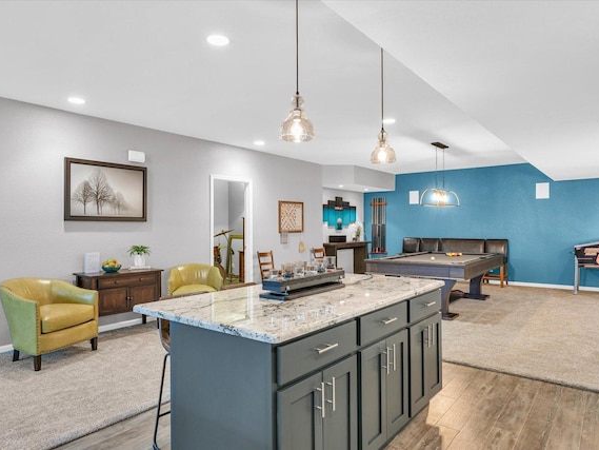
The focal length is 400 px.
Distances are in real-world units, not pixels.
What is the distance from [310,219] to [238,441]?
658 centimetres

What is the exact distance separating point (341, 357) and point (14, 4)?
9.27 ft

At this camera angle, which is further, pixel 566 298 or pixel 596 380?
pixel 566 298

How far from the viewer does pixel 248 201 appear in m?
6.86

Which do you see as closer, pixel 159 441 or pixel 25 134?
pixel 159 441

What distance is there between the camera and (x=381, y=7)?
186 centimetres

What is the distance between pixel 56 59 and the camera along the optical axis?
321cm

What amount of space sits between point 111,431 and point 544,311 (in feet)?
20.1

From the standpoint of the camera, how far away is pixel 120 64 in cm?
332

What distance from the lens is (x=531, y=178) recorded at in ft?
28.7

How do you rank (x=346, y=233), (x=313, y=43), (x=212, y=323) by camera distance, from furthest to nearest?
(x=346, y=233)
(x=313, y=43)
(x=212, y=323)

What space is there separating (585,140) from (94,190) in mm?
5790

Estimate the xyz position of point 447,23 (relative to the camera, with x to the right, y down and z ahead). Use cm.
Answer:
(74, -100, 202)

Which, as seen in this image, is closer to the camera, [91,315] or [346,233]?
[91,315]

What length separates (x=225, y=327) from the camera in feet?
5.54

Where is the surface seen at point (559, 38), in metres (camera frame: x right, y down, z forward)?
(1.40, -1.00, 2.19)

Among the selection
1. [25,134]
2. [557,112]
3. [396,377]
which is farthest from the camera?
[25,134]

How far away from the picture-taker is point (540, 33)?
83.9 inches

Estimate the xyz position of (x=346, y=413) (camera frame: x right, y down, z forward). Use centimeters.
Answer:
(23, 92, 197)

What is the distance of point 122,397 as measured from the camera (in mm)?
3037

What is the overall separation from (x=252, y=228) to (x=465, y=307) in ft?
12.1

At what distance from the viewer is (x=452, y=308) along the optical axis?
6.42 m

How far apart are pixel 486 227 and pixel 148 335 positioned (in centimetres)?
767
